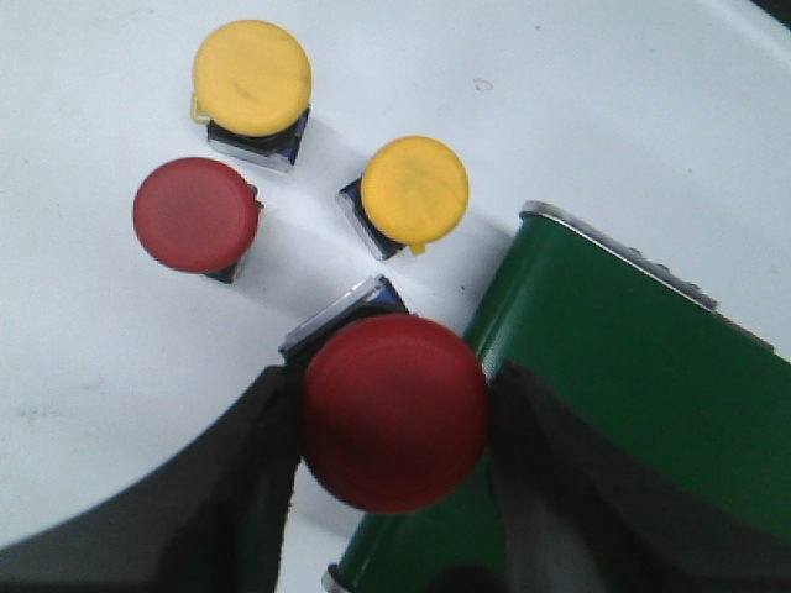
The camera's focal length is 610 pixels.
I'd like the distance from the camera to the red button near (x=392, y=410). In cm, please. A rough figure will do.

11 centimeters.

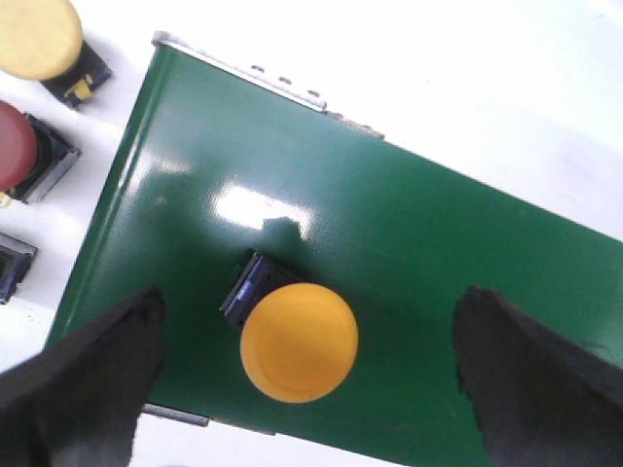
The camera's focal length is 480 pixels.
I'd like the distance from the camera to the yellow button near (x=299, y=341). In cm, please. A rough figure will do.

16 centimeters.

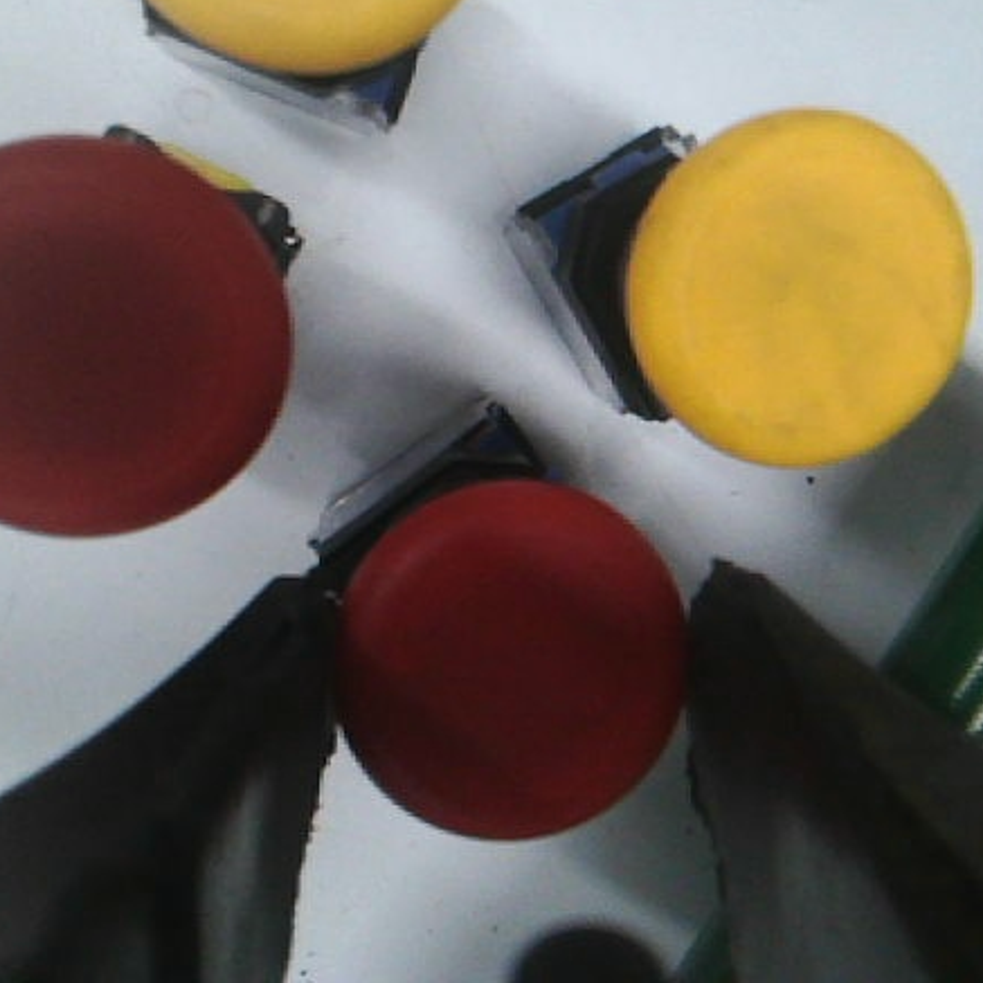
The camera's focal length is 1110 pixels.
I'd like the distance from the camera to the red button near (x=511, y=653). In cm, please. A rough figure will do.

11 centimeters.

